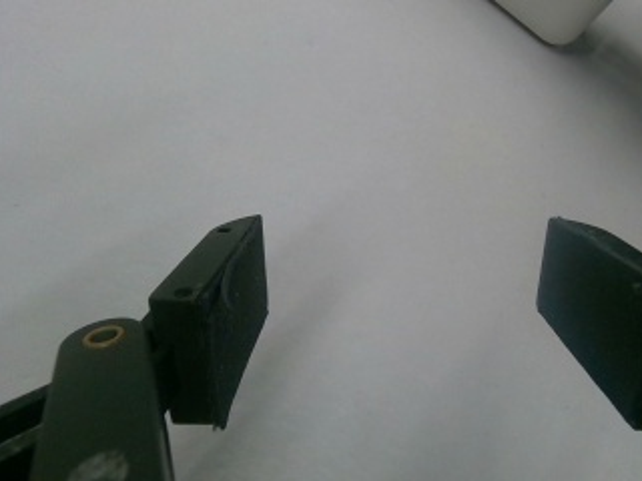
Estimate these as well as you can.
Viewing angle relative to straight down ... 32°
